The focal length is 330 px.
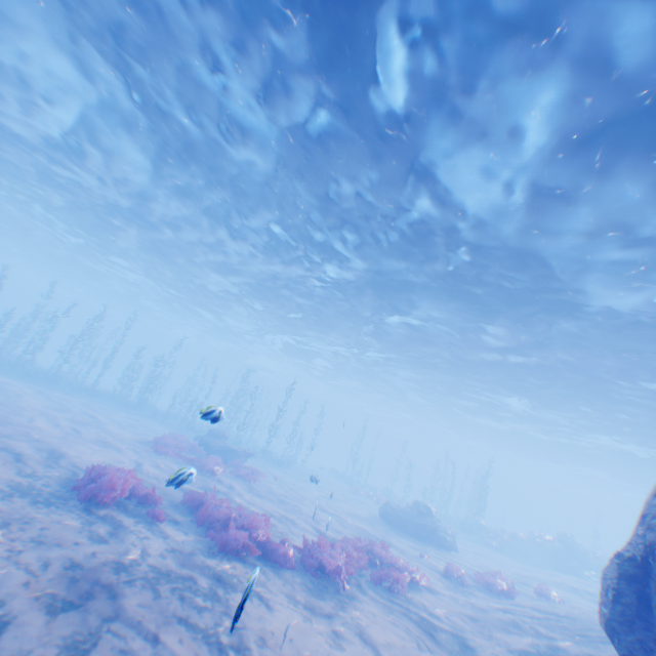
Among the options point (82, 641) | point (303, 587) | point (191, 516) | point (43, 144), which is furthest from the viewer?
point (43, 144)

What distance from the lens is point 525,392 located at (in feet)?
88.3

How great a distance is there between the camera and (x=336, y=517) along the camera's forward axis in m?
18.1

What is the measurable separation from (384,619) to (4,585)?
790cm

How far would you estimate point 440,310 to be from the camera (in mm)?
19422

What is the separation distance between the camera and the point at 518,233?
12109 millimetres

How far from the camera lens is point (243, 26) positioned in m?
8.92

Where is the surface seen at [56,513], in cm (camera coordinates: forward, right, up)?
(732, -605, -413)

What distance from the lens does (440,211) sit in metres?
12.5

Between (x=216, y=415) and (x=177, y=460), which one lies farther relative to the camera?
(x=177, y=460)

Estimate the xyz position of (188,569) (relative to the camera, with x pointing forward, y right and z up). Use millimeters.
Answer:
(7070, -3016, -5203)

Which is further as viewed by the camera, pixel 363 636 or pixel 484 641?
pixel 484 641

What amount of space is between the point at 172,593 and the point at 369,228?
1373 centimetres

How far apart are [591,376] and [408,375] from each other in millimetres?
16465

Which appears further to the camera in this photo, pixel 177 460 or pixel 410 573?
pixel 177 460

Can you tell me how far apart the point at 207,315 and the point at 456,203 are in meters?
36.2

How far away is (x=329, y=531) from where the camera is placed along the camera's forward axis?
14.5m

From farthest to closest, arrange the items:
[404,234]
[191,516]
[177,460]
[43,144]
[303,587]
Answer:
[43,144] → [177,460] → [404,234] → [191,516] → [303,587]

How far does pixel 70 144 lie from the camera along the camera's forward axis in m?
17.1

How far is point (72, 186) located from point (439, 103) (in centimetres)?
2375

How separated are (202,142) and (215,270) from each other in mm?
13639

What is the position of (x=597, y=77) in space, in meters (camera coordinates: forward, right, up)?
(7.31, 6.00, 5.58)

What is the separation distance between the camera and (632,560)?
20.3 feet
